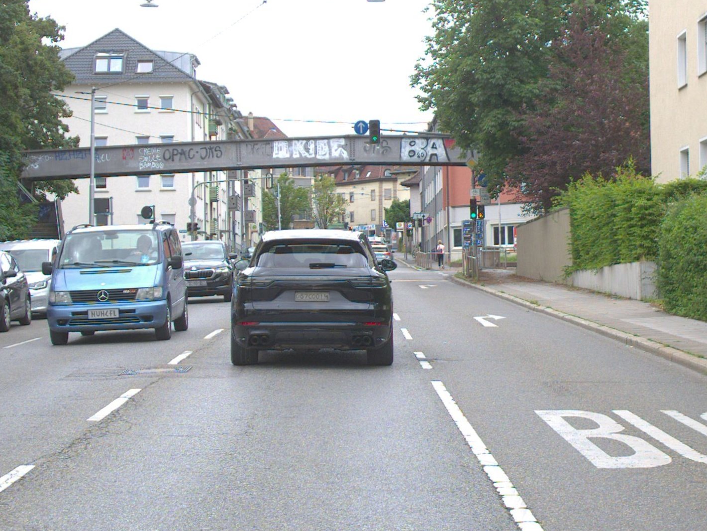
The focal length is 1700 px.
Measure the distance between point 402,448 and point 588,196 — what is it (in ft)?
117

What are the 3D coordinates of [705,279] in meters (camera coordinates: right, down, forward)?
(5.98, 0.24, 28.93)

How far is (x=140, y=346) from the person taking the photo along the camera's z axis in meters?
25.7

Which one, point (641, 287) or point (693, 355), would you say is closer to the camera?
point (693, 355)

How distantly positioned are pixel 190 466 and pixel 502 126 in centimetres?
4487

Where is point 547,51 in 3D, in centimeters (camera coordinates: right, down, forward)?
(647, -708, 5676)

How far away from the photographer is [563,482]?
10.8 m

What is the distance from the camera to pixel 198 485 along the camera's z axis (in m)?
10.7

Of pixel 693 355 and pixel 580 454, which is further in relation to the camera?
pixel 693 355

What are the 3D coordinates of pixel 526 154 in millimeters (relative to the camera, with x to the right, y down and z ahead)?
(5818, -3693, 57344)

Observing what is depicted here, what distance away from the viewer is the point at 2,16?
52.5 meters

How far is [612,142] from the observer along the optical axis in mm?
51548

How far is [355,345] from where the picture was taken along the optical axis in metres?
19.7

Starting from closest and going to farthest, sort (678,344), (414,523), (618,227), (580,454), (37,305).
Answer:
(414,523), (580,454), (678,344), (37,305), (618,227)

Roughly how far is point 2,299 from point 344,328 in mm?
13974

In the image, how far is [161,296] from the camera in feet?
87.9

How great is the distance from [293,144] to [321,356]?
55463mm

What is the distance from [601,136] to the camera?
51.6 meters

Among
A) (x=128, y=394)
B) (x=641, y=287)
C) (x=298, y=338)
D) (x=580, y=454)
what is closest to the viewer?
(x=580, y=454)

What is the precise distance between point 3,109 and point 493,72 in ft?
52.3

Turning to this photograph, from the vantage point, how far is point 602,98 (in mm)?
51556

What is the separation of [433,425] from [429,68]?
51.7 m

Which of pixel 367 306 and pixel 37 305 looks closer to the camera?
pixel 367 306
